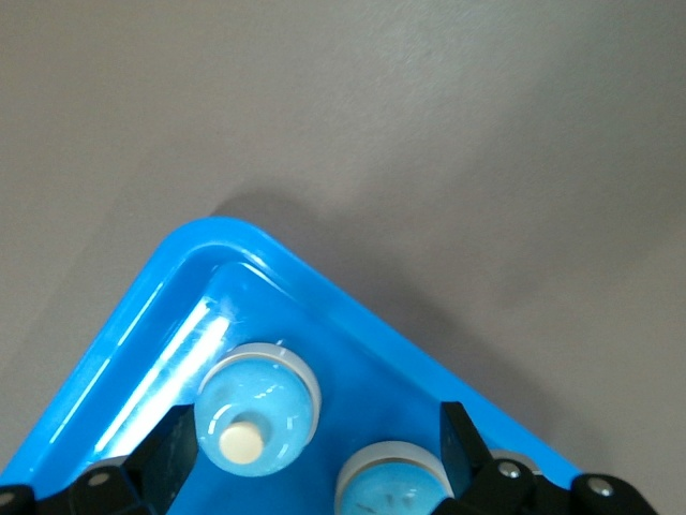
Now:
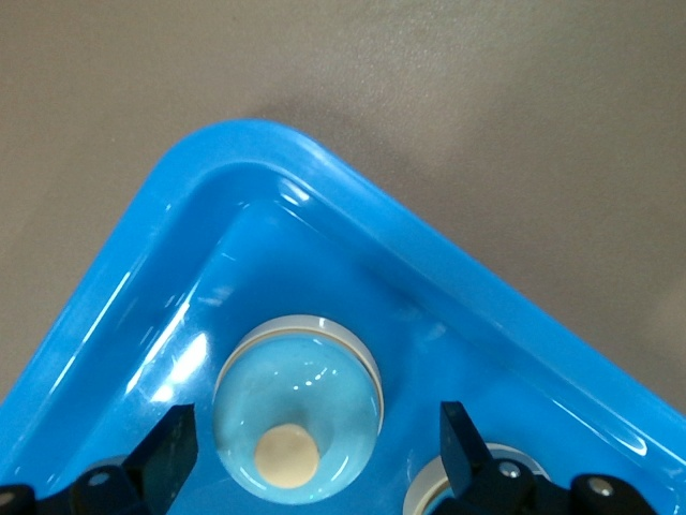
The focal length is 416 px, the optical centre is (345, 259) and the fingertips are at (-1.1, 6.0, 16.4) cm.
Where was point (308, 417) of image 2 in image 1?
[259, 417]
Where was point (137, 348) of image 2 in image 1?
[150, 358]
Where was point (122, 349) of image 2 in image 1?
[140, 358]
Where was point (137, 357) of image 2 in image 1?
[147, 368]
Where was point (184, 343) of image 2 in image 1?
[179, 361]
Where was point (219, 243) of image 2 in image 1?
[206, 290]
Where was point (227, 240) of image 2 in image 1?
[212, 289]
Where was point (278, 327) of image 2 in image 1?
[246, 352]
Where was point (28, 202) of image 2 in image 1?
[71, 254]
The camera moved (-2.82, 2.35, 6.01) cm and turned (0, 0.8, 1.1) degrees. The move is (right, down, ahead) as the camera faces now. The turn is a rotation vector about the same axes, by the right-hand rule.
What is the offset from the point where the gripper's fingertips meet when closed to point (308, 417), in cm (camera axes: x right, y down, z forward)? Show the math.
Match in image 1: (259, 417)
Lens distortion: small
With the camera's turn undone = (259, 417) rotated by (0, -0.8, -1.1) degrees = (256, 419)
Shift in x = 256 - 308 = -52 px
Pixels from centre = 256 - 345 = -89 px
Depth = (focal length * move right - pixels from centre * move ahead) / shift = (416 * (-2.82) - (-89) * 6.01) / (-52) = (-1173.12 - (-534.89)) / (-52) = -638.23 / (-52) = 12.3 cm
Right of the camera = (x - centre x) * depth / focal length = (308 - 345) * 12.3 / 416 = -1.1 cm
Down from the camera = (y - centre y) * depth / focal length = (417 - 259) * 12.3 / 416 = 4.7 cm
From the fingertips = (right, down, depth) - fingertips = (-1.1, 4.7, 12.3) - (-1.1, 6.0, 16.4) = (0.0, -1.3, -4.1) cm
Between the fingers? maybe
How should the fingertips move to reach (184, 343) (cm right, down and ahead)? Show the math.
Match in image 1: (179, 361)
Lens distortion: small
With the camera's turn undone = (179, 361) rotated by (0, -0.8, -1.1) degrees = (174, 365)
Shift in y = 365 - 343 = 22 px
Pixels from centre = 365 - 259 = 106 px
Depth = (focal length * move down - pixels from centre * move ahead) / shift = (416 * 2.35 - 106 * 6.01) / 22 = (977.6 - 637.06) / 22 = 340.54 / 22 = 15.5 cm
Right of the camera = (x - centre x) * depth / focal length = (184 - 345) * 15.5 / 416 = -6.0 cm
Down from the camera = (y - centre y) * depth / focal length = (343 - 259) * 15.5 / 416 = 3.1 cm
From the fingertips = (right, down, depth) - fingertips = (-6.0, 3.1, 15.5) - (-1.1, 6.0, 16.4) = (-4.9, -2.9, -0.9) cm
Between the fingers? no
